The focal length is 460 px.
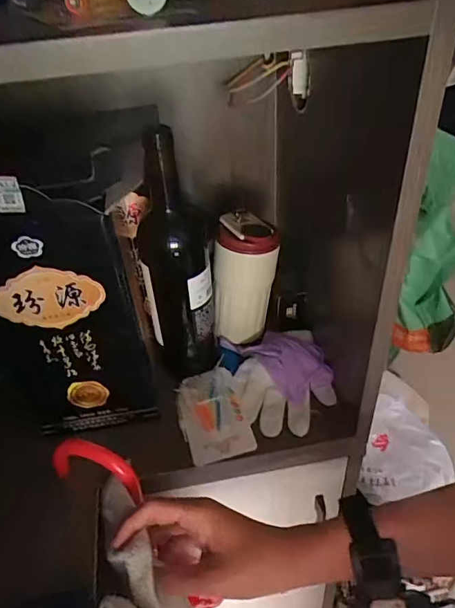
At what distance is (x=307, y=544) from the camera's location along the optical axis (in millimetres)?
380

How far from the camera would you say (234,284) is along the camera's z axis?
1.821 feet

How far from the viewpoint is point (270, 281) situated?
564 mm

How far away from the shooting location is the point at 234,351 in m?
0.599

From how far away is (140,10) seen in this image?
26.8 cm

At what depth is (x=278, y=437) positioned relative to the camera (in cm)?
50.2

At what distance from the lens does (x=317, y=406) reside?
537 mm

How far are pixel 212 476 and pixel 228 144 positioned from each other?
1.339 feet

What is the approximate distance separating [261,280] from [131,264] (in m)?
0.154

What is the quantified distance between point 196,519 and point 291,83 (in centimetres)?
42.6

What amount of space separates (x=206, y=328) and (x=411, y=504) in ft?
0.863

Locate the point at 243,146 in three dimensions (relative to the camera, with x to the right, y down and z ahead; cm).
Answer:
(2.1, -20.6, 60.2)

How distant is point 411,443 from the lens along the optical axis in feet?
2.898

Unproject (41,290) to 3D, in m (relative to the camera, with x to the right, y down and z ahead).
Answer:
(-0.159, -0.012, 0.394)

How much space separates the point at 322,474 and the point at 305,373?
136 mm

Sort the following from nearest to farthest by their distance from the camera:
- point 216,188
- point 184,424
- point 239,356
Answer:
1. point 184,424
2. point 239,356
3. point 216,188

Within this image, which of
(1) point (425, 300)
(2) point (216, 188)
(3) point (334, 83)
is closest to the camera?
(3) point (334, 83)

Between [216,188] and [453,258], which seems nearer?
[453,258]

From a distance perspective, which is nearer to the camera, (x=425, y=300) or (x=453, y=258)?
(x=453, y=258)

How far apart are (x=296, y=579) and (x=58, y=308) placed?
300 mm

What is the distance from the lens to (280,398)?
0.531 meters

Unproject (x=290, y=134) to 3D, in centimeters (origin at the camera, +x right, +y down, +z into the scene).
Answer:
(7.6, -20.6, 56.1)
